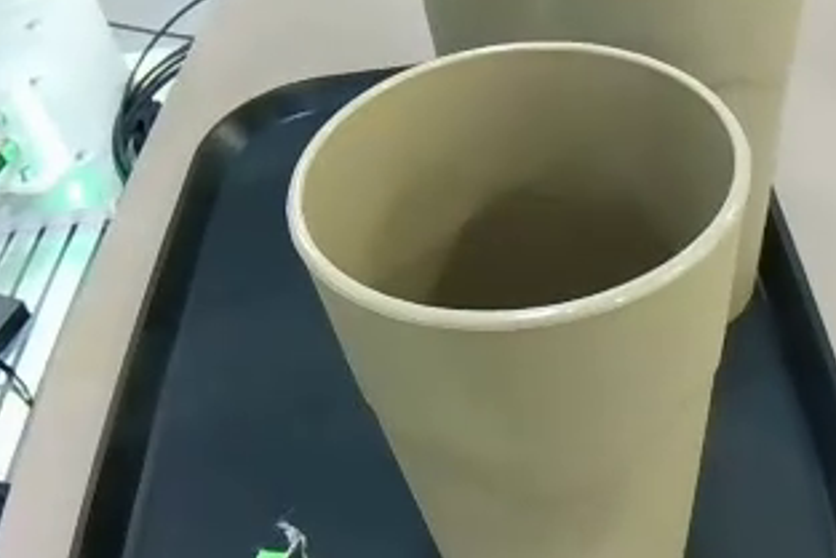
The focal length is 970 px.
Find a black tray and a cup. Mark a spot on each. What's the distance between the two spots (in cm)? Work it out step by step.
Black tray: pixel (239, 431), depth ≈ 33.9 cm
Cup: pixel (516, 214), depth ≈ 23.3 cm
Difference in the image plane ≈ 12.6 cm
Depth difference = 33.9 − 23.3 = 10.6 cm
Total distance = √(difference in the image plane² + depth difference²) = √(12.6² + 10.6²) = 16.5 cm
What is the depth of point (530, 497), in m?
0.188
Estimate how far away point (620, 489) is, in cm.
19.3
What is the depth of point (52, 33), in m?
0.644
